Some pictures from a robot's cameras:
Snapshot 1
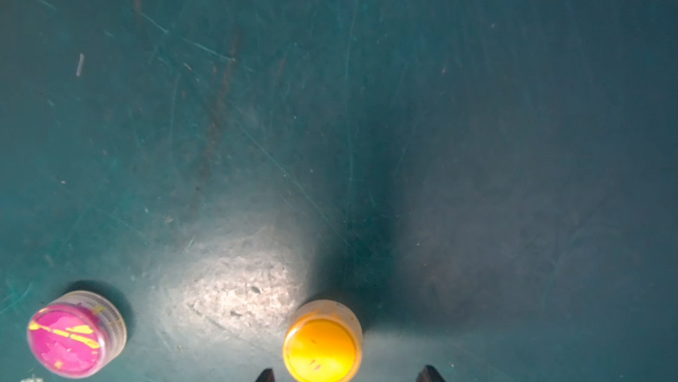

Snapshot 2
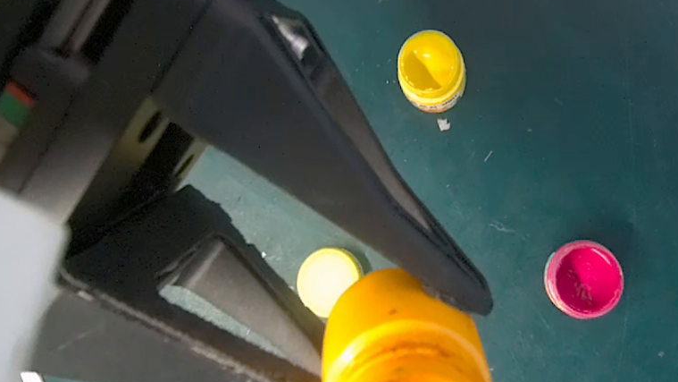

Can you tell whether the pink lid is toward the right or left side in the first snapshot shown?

Left.

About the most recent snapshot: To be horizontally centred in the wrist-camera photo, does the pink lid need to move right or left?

Left.

